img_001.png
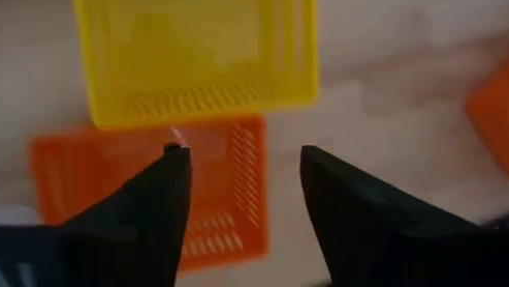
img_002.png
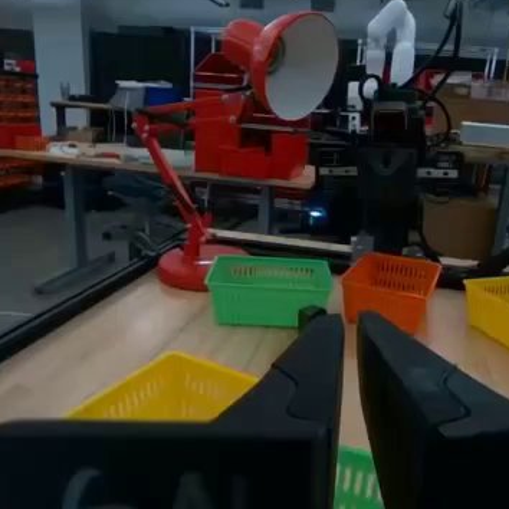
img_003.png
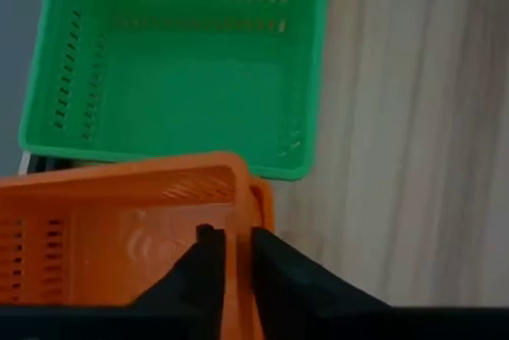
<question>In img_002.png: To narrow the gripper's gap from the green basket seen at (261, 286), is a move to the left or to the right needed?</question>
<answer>Left</answer>
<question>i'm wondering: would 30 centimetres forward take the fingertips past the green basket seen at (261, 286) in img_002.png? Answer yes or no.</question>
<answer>No</answer>
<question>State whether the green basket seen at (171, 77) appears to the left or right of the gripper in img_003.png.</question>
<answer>Left</answer>
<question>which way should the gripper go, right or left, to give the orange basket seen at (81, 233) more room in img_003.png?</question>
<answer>Right</answer>
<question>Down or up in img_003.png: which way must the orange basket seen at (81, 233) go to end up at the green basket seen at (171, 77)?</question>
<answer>Up</answer>
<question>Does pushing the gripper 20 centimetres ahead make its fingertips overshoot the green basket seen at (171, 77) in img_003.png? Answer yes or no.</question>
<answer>Yes</answer>
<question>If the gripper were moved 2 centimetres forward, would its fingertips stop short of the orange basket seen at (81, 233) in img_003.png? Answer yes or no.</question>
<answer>Yes</answer>
